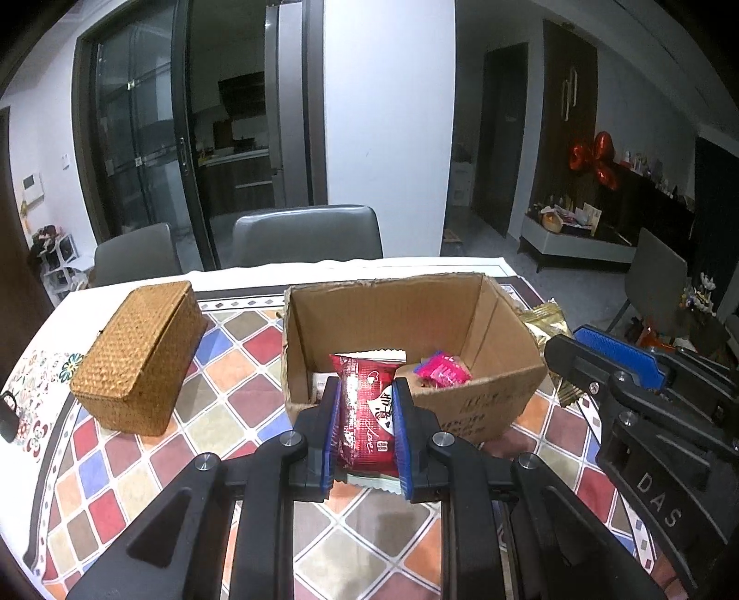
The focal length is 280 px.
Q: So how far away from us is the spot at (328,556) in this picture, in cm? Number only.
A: 20
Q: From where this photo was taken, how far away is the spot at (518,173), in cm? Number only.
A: 215
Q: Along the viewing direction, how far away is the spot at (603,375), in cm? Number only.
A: 8
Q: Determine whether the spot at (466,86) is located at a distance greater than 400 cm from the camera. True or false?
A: false
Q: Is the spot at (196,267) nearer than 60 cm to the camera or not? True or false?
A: false
